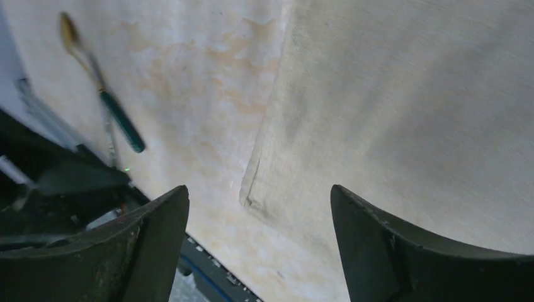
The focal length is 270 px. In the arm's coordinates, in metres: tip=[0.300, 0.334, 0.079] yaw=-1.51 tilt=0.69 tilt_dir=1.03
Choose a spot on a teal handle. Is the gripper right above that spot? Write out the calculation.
Teal handle: at (132, 135)
Where the gripper would land: (310, 147)
Gap right in the picture ≈ -0.235 m
Gap up in the picture ≈ -0.054 m, after correcting for the viewing angle (in raw pixels, the point is above the landing spot)
Picture right, in the arm's axes = (cos(yaw), sin(yaw)) = (cos(-1.51), sin(-1.51)) = (0.061, -0.998)
Picture up, in the arm's axes = (-sin(yaw), cos(yaw)) = (0.998, 0.061)
Move = gap right * picture right + gap up * picture up = -0.235 * (0.061, -0.998) + (-0.054) * (0.998, 0.061) = (-0.068, 0.231) m
Goal = tip + move = (0.300, 0.334) + (-0.068, 0.231) = (0.232, 0.565) m
Length of the move = sqrt((-0.068)^2 + 0.231^2) = 0.241 m
Lined up (within 0.02 m)? 0.241 >= 0.02, so no
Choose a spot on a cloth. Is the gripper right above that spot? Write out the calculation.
Cloth: at (399, 116)
Where the gripper would land: (310, 147)
Gap right in the picture ≈ 0.052 m
Gap up in the picture ≈ 0.036 m
Picture right, in the arm's axes = (cos(yaw), sin(yaw)) = (cos(-1.51), sin(-1.51)) = (0.061, -0.998)
Picture up, in the arm's axes = (-sin(yaw), cos(yaw)) = (0.998, 0.061)
Move = gap right * picture right + gap up * picture up = 0.052 * (0.061, -0.998) + 0.036 * (0.998, 0.061) = (0.039, -0.050) m
Goal = tip + move = (0.300, 0.334) + (0.039, -0.050) = (0.339, 0.284) m
Length of the move = sqrt(0.039^2 + (-0.050)^2) = 0.063 m
Lined up (within 0.02 m)? 0.063 >= 0.02, so no
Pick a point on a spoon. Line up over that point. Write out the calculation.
Spoon: at (71, 40)
Where the gripper would land: (310, 147)
Gap right in the picture ≈ -0.322 m
Gap up in the picture ≈ 0.051 m
Picture right, in the arm's axes = (cos(yaw), sin(yaw)) = (cos(-1.51), sin(-1.51)) = (0.061, -0.998)
Picture up, in the arm's axes = (-sin(yaw), cos(yaw)) = (0.998, 0.061)
Move = gap right * picture right + gap up * picture up = -0.322 * (0.061, -0.998) + 0.051 * (0.998, 0.061) = (0.031, 0.324) m
Goal = tip + move = (0.300, 0.334) + (0.031, 0.324) = (0.331, 0.658) m
Length of the move = sqrt(0.031^2 + 0.324^2) = 0.325 m
Lined up to begin with (within 0.02 m)? 0.325 >= 0.02, so no
